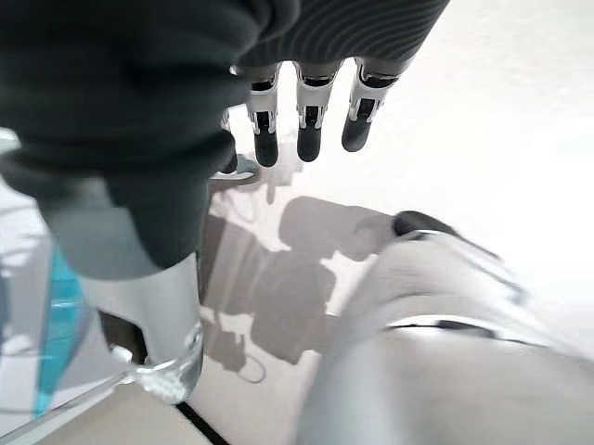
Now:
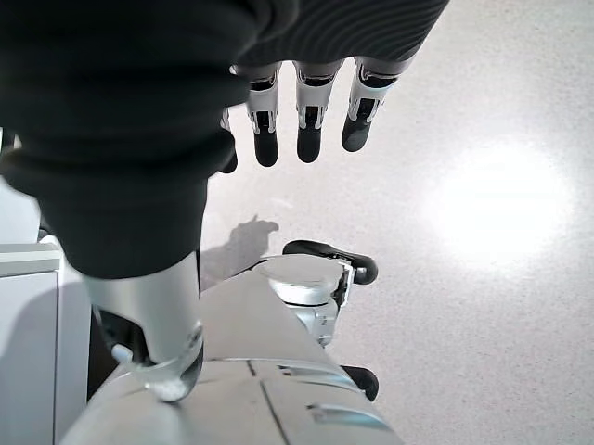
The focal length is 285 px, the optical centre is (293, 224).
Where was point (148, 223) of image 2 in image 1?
on the gripper
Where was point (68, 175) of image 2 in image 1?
on the gripper
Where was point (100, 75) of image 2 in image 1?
on the gripper
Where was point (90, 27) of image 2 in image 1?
on the gripper
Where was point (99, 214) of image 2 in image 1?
on the gripper
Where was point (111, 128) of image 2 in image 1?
on the gripper
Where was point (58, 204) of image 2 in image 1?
on the gripper
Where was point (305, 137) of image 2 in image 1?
on the gripper
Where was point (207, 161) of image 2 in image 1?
on the gripper
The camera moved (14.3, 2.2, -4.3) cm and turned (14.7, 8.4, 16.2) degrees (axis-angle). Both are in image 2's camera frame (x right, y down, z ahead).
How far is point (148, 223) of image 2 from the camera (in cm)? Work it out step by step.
Match in image 1: it moves with the camera, so can't triangulate
Depth by eye ≈ 5.5 cm
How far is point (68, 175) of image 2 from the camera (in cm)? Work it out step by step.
Match in image 1: it moves with the camera, so can't triangulate
Depth by eye ≈ 4.8 cm
